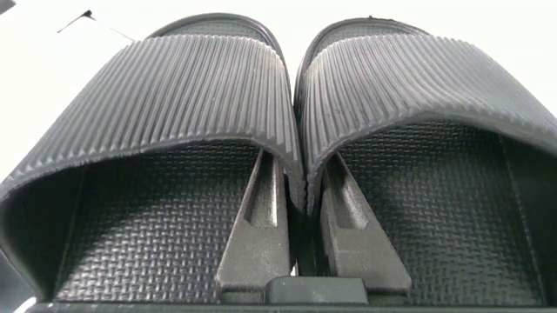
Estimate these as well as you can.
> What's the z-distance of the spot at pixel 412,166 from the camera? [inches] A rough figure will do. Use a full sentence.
The distance from the camera to the spot at pixel 412,166 is 5in.
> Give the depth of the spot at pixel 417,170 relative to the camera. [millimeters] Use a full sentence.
The camera sees the spot at pixel 417,170 at a depth of 129mm.
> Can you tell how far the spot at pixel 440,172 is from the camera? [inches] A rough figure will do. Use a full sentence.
Seen from the camera, the spot at pixel 440,172 lies at a depth of 5in.
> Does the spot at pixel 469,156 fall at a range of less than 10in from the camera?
yes
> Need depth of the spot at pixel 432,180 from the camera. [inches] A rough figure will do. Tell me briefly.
The spot at pixel 432,180 is at a depth of 5in.
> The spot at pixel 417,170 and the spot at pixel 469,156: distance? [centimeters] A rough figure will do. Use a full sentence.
The vector from the spot at pixel 417,170 to the spot at pixel 469,156 has a length of 2cm.
